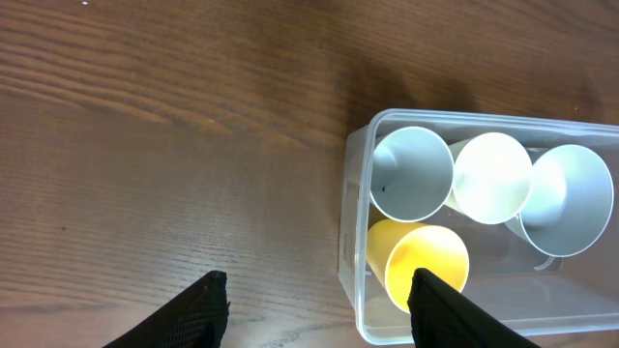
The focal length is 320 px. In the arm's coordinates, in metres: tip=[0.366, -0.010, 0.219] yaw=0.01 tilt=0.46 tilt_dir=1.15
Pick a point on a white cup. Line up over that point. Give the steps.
White cup: pixel (493, 167)
Where the gripper would land: (264, 198)
Gap right in the image ≈ 0.198 m
Gap up in the image ≈ 0.035 m
Image right, in the arm's axes = (cos(yaw), sin(yaw)) = (cos(0.01), sin(0.01)) = (1.000, 0.010)
Image up, in the arm's axes = (-sin(yaw), cos(yaw)) = (-0.010, 1.000)
Move = gap right · image right + gap up · image up = 0.198 · (1.000, 0.010) + 0.035 · (-0.010, 1.000) = (0.198, 0.037) m
New position = tip + move = (0.366, -0.010) + (0.198, 0.037) = (0.564, 0.027) m
Distance to move = √(0.198² + 0.037²) = 0.201 m
Already lined up (within 0.02 m)? 0.201 ≥ 0.02, so no
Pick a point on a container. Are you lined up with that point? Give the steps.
Container: pixel (551, 295)
Where the gripper would land: (264, 198)
Gap right in the image ≈ 0.341 m
Gap up in the image ≈ -0.118 m
Image right, in the arm's axes = (cos(yaw), sin(yaw)) = (cos(0.01), sin(0.01)) = (1.000, 0.010)
Image up, in the arm's axes = (-sin(yaw), cos(yaw)) = (-0.010, 1.000)
Move = gap right · image right + gap up · image up = 0.341 · (1.000, 0.010) + (-0.118) · (-0.010, 1.000) = (0.342, -0.115) m
New position = tip + move = (0.366, -0.010) + (0.342, -0.115) = (0.708, -0.125) m
Distance to move = √(0.342² + (-0.115)²) = 0.361 m
Lined up (within 0.02 m)? 0.361 ≥ 0.02, so no
